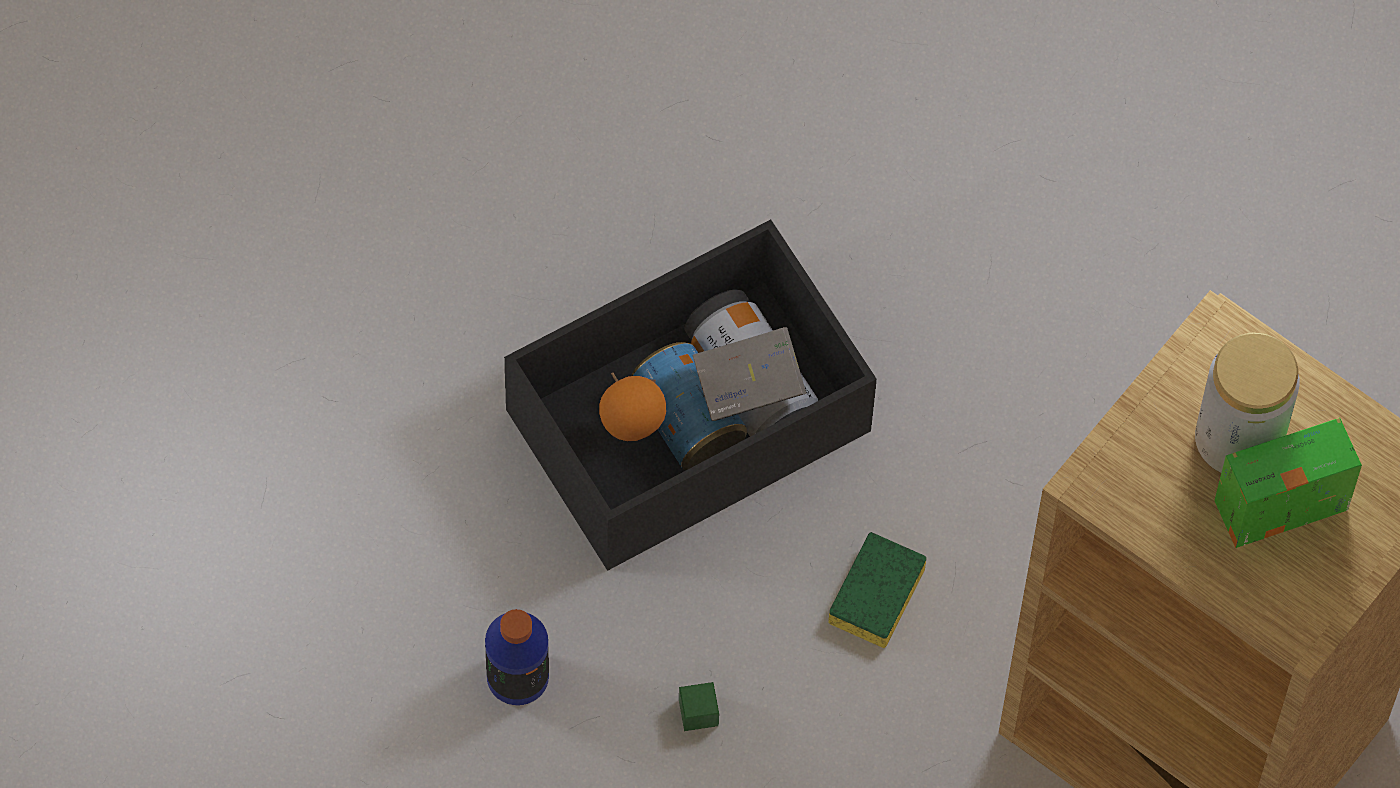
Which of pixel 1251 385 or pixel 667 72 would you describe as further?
pixel 667 72

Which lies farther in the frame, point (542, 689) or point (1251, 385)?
point (542, 689)

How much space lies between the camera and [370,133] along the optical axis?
549.2 centimetres

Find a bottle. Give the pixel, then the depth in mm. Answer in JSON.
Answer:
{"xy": [517, 657], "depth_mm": 5139}

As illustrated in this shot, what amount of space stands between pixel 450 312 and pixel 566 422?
16.8cm

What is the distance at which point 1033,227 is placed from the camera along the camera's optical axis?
214.94 inches

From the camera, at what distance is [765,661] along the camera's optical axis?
17.232ft

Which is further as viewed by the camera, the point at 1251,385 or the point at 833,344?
the point at 833,344

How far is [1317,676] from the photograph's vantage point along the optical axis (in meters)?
4.665

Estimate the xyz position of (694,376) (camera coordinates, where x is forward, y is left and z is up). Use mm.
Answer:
(5299, 5, 17)

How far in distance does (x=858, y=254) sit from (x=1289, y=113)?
0.470 meters

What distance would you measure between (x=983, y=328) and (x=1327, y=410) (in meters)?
0.717

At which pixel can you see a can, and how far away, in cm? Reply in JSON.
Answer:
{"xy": [688, 407], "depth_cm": 528.3}

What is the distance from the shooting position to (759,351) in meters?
5.241

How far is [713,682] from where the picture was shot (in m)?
5.207

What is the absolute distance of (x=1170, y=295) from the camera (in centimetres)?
543.0

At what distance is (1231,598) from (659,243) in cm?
97.6

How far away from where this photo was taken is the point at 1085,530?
4.891 m

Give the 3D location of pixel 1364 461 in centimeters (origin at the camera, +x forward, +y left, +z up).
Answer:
(472.8, -57.8, -5.9)
